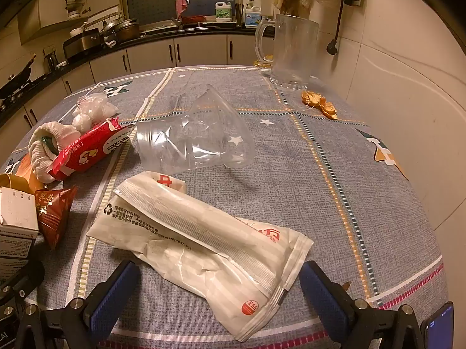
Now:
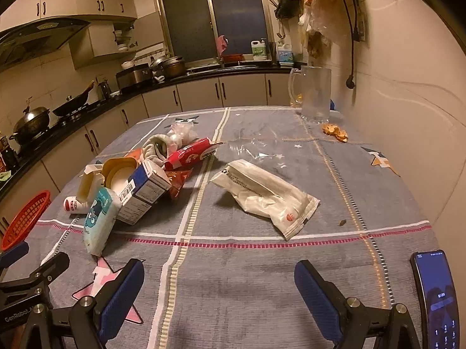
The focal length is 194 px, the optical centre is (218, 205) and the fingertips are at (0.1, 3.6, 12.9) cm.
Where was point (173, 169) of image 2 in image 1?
[66, 177]
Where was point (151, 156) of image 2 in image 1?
[37, 160]
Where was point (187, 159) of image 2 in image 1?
[80, 159]
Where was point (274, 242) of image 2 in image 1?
[218, 348]
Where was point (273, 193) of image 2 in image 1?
[214, 250]
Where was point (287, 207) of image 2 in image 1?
[242, 288]
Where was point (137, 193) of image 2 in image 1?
out of view
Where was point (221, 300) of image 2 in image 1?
out of view
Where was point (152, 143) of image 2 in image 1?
[38, 139]
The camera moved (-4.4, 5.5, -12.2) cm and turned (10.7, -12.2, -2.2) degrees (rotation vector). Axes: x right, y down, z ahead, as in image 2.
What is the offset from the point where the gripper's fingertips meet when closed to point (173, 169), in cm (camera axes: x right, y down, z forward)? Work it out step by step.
Match in image 1: (66, 177)
Lens distortion: too large to triangulate
Estimated depth ≈ 29.8 cm
Right of the camera ≈ -7.2 cm
Down from the camera ≈ -5.8 cm
Offset = (right, down, depth) − fingertips = (-7.2, -5.8, 29.8) − (0.1, 3.6, 12.9) = (-7.3, -9.4, 16.9) cm
Is that point where the fingertips would close? no
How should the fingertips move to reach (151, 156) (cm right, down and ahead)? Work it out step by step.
Match in image 1: (37, 160)
Lens distortion: too large to triangulate
Estimated depth ≈ 29.4 cm
Right of the camera ≈ -11.0 cm
Down from the camera ≈ -8.1 cm
Offset = (right, down, depth) − fingertips = (-11.0, -8.1, 29.4) − (0.1, 3.6, 12.9) = (-11.1, -11.7, 16.5) cm
Is that point where the fingertips would close? no
